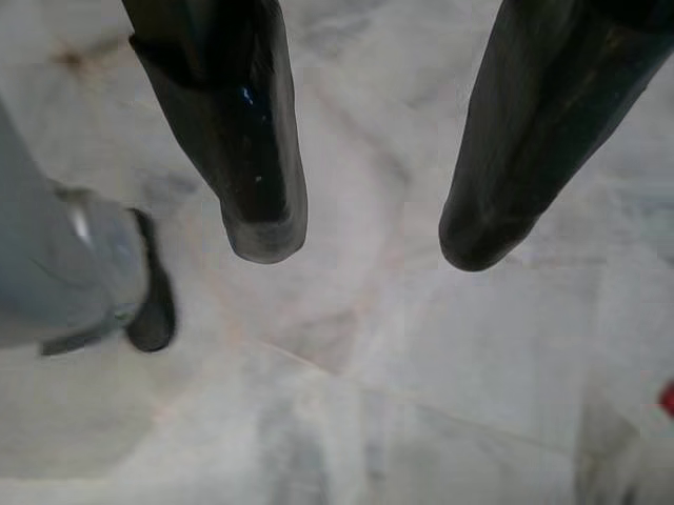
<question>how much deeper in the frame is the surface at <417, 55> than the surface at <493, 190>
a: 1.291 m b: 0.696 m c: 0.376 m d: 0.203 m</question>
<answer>b</answer>
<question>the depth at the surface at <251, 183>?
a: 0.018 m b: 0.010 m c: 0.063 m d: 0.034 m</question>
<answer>c</answer>
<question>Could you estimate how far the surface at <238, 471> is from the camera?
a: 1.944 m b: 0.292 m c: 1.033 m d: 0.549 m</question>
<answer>d</answer>
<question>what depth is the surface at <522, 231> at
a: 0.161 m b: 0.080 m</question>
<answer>b</answer>
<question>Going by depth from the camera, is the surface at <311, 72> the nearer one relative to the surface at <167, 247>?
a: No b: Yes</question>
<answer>a</answer>
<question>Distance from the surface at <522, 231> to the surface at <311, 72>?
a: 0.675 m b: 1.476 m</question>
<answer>a</answer>
